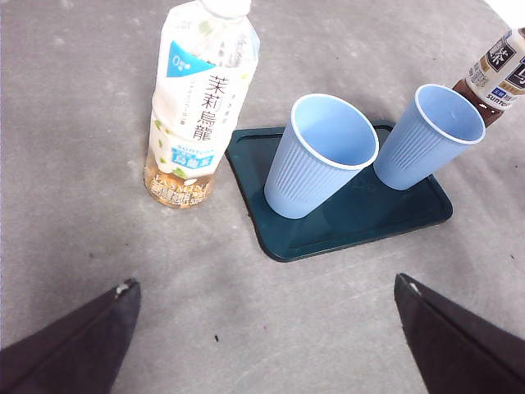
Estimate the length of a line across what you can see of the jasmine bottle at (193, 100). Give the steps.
True size ~ 6.5 cm
Edges: (152, 95), (241, 107)
Apparent size = sqrt((241 - 152)**2 + (107 - 95)**2) = 90 px
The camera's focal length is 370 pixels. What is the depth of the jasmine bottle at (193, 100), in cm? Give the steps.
Depth = focal length * true size / apparent size = 370 * 6.5 / 90 = 26.7 cm
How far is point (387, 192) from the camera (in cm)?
46.8
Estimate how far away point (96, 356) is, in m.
0.097
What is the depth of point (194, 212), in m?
0.366
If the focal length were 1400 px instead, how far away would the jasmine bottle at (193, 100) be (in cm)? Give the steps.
Depth = focal length * true size / apparent size = 1400 * 6.5 / 90 = 101.1 cm
